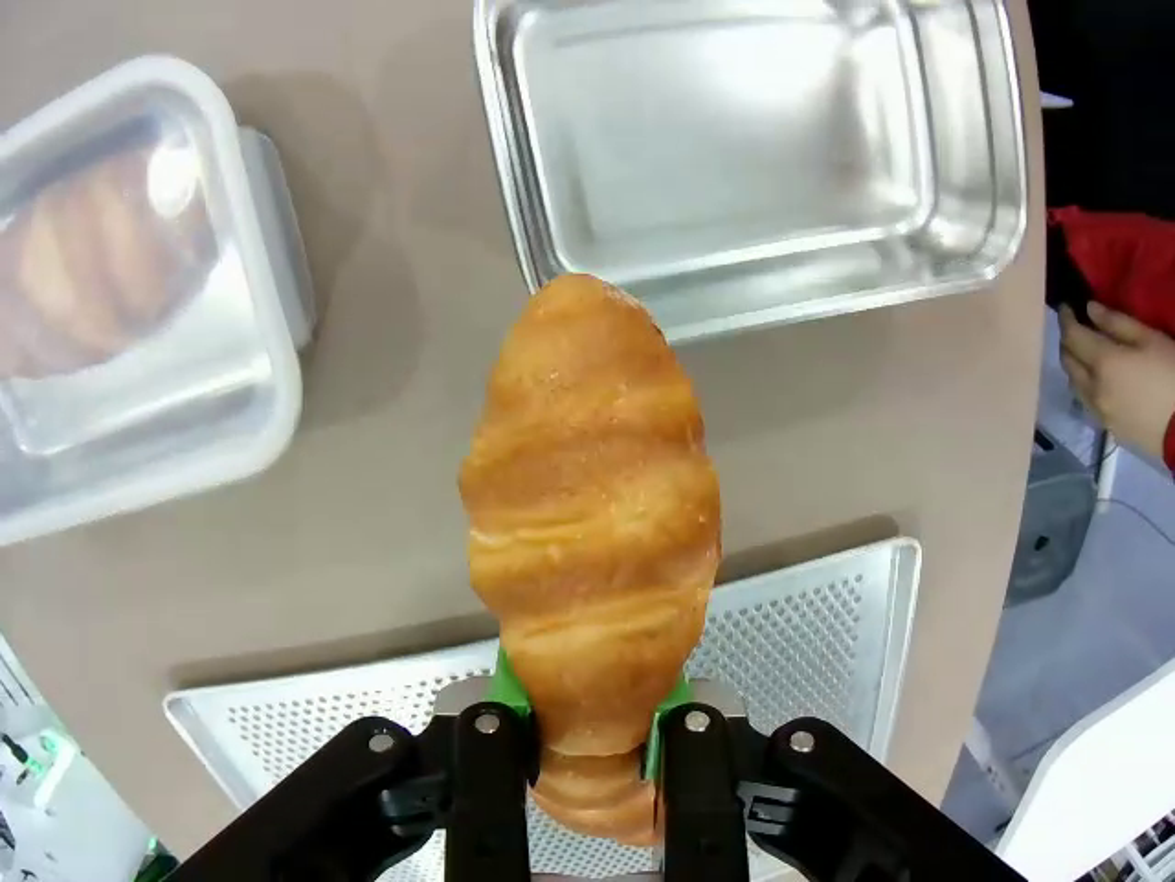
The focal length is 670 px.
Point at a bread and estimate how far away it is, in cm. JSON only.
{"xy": [590, 482], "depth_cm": 10.6}
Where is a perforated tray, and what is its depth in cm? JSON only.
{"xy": [810, 638], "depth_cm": 33.6}
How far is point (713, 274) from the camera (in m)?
0.235
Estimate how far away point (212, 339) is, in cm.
22.7
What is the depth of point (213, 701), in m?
0.300
